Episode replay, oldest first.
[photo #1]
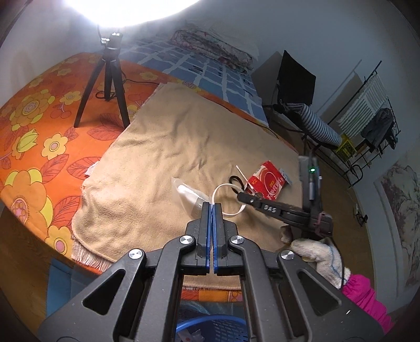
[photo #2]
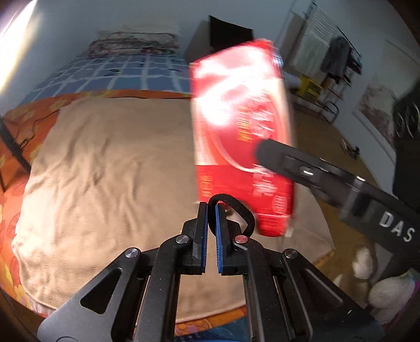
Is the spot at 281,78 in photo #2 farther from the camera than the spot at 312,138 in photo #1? no
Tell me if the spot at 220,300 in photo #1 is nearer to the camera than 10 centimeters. no
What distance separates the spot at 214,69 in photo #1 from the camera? approximately 95.8 centimeters
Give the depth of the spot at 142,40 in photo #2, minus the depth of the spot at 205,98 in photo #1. 30.0 centimeters
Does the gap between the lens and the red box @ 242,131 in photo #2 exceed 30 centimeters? no
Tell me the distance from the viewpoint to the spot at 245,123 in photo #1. approximately 55.1 centimeters
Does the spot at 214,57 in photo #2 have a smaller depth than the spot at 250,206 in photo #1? yes
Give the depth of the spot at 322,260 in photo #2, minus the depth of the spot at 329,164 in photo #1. -170.8 centimeters
